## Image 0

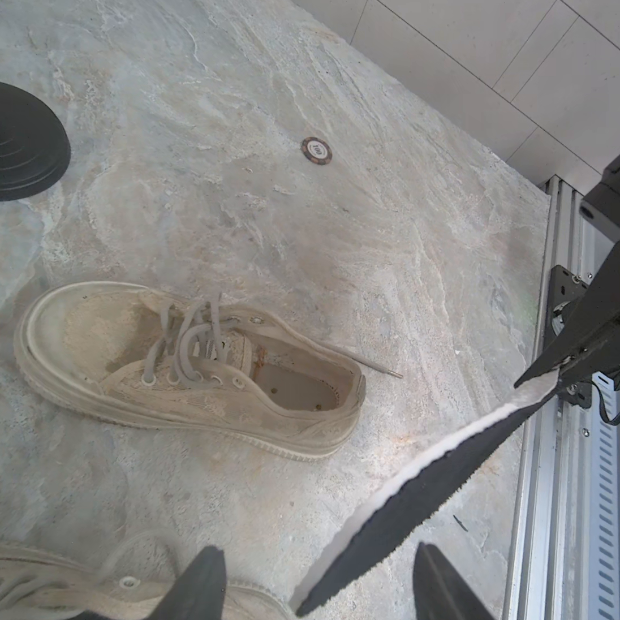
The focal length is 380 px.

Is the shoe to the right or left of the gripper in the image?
Left
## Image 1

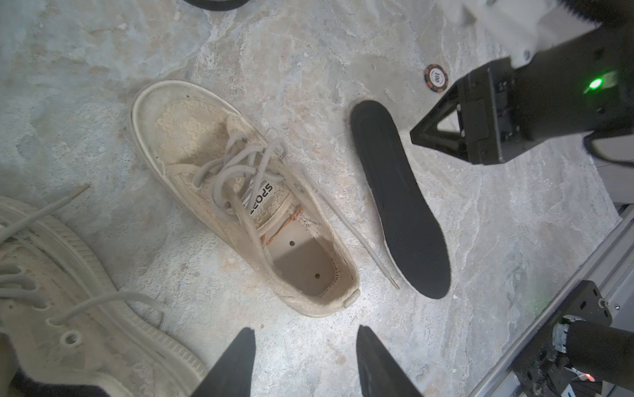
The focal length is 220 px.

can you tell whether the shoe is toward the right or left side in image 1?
Left
